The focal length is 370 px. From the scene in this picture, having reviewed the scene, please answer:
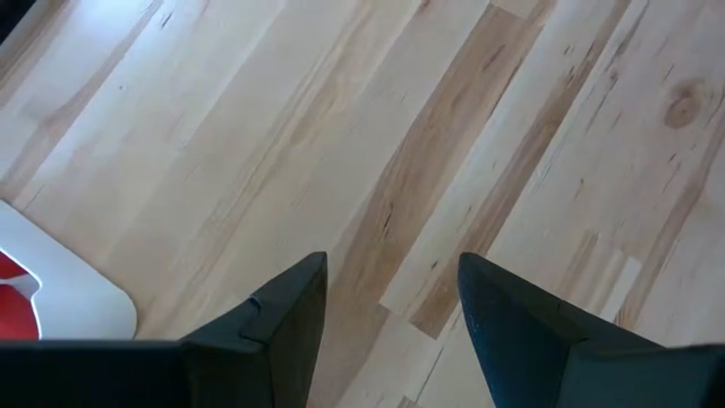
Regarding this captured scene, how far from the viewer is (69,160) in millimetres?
273

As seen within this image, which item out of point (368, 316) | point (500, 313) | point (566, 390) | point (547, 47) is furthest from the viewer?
point (547, 47)

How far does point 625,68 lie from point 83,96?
1.327 ft

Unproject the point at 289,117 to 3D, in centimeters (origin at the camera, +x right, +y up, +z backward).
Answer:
(-5.5, 6.6, -26.8)

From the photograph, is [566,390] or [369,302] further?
[369,302]

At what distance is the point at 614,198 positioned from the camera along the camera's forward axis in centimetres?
24.4

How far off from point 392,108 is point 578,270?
0.166m

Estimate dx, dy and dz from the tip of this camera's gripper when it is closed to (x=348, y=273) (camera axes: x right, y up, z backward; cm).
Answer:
(-2.1, -2.6, -13.8)

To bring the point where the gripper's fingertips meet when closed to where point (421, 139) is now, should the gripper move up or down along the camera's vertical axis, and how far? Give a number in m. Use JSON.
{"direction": "up", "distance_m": 0.067}

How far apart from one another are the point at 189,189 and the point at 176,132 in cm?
4.6

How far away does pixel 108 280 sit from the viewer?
0.252 m

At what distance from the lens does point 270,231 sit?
255 mm

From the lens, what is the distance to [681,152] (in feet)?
0.807

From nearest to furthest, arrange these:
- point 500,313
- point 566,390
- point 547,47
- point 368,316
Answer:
1. point 566,390
2. point 500,313
3. point 368,316
4. point 547,47

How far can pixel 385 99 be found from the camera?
0.872 ft

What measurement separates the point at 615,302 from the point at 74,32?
446mm

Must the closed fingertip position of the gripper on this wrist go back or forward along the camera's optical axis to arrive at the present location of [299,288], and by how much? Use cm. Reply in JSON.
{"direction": "back", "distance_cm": 3.1}

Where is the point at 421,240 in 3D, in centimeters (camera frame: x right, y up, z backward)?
(3.8, -2.3, -24.8)

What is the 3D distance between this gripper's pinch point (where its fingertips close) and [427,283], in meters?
0.141

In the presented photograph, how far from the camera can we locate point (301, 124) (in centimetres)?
26.7

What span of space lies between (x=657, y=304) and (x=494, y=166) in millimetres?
135

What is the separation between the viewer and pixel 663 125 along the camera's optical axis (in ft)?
0.819

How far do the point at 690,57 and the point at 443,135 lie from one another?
0.599ft

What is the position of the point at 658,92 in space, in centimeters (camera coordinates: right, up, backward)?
(20.5, 8.0, -25.3)

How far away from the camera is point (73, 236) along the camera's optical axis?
264 millimetres

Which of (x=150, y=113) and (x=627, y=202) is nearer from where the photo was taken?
(x=627, y=202)

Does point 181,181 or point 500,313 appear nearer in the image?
point 500,313
